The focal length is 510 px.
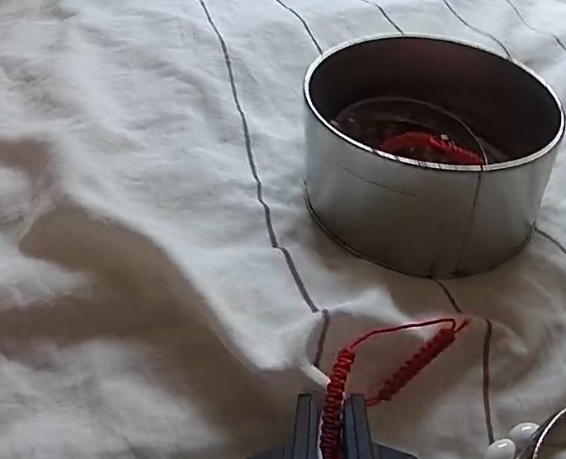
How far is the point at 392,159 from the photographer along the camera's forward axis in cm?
14.8

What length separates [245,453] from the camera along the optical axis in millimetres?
118

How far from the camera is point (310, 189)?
0.188m

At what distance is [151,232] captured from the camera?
0.140m

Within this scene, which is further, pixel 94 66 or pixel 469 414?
pixel 94 66

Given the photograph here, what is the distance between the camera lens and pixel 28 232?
0.156 m

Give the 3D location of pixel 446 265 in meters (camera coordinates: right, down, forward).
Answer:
(0.057, 0.012, 0.170)

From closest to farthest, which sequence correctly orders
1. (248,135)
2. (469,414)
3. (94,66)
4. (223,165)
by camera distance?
1. (469,414)
2. (223,165)
3. (248,135)
4. (94,66)

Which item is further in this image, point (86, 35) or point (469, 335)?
point (86, 35)

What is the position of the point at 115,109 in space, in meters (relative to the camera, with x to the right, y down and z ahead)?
(-0.073, -0.054, 0.211)

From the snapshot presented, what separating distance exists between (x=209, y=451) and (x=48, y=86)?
0.191m

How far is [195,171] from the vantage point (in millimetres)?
185

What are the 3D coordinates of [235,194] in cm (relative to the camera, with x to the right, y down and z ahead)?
(-1.7, -1.3, 18.5)

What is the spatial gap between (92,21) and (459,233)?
268 millimetres

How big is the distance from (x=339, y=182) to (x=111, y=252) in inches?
3.02

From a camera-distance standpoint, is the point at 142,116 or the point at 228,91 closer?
the point at 142,116

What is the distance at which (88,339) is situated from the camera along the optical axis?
0.445 ft

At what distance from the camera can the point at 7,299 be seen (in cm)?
14.1

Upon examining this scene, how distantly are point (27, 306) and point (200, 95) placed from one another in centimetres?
12.8

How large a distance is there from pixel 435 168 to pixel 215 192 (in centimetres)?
7.8

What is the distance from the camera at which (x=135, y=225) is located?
142mm

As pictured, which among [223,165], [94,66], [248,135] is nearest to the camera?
[223,165]

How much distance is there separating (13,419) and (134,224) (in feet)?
0.217
